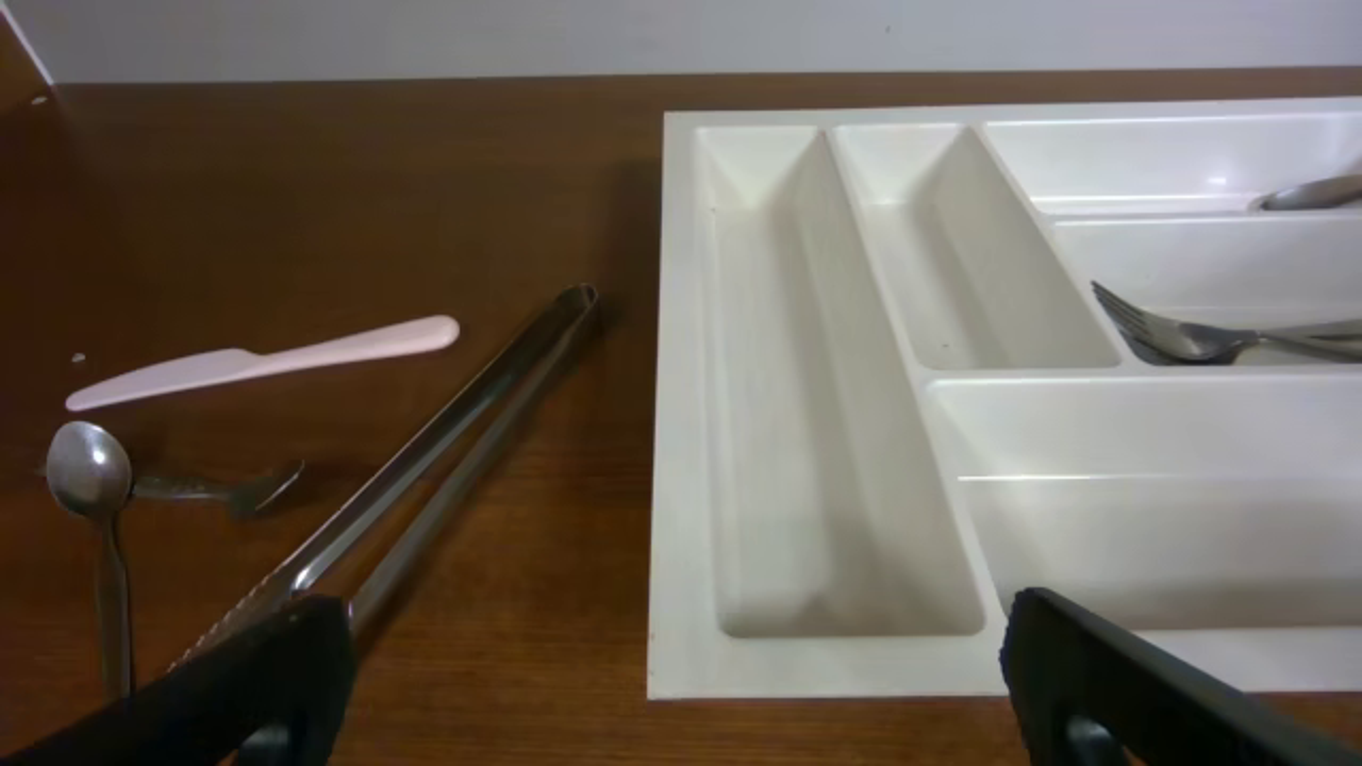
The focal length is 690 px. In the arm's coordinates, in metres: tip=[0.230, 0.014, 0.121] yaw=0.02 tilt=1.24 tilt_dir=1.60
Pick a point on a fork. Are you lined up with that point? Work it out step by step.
Fork: pixel (1194, 341)
Spot straight below the gripper: below the picture
Error right in the picture ≈ 0.239 m
Error up in the picture ≈ 0.202 m
Picture right, in the arm's axes = (cos(yaw), sin(yaw)) = (cos(0.02), sin(0.02)) = (1.000, 0.020)
Picture up, in the arm's axes = (-sin(yaw), cos(yaw)) = (-0.020, 1.000)
Move = error right * picture right + error up * picture up = 0.239 * (1.000, 0.020) + 0.202 * (-0.020, 1.000) = (0.235, 0.207) m
Target = tip + move = (0.230, 0.014) + (0.235, 0.207) = (0.465, 0.221) m
Distance to move = sqrt(0.235^2 + 0.207^2) = 0.313 m
Lined up (within 0.02 m)? 0.313 >= 0.02, so no
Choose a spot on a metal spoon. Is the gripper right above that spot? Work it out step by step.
Metal spoon: pixel (88, 458)
Spot straight below the gripper: below the picture
Error right in the picture ≈ -0.235 m
Error up in the picture ≈ 0.124 m
Picture right, in the arm's axes = (cos(yaw), sin(yaw)) = (cos(0.02), sin(0.02)) = (1.000, 0.020)
Picture up, in the arm's axes = (-sin(yaw), cos(yaw)) = (-0.020, 1.000)
Move = error right * picture right + error up * picture up = -0.235 * (1.000, 0.020) + 0.124 * (-0.020, 1.000) = (-0.237, 0.119) m
Target = tip + move = (0.230, 0.014) + (-0.237, 0.119) = (-0.007, 0.133) m
Distance to move = sqrt((-0.237)^2 + 0.119^2) = 0.265 m
Lined up (within 0.02 m)? 0.265 >= 0.02, so no
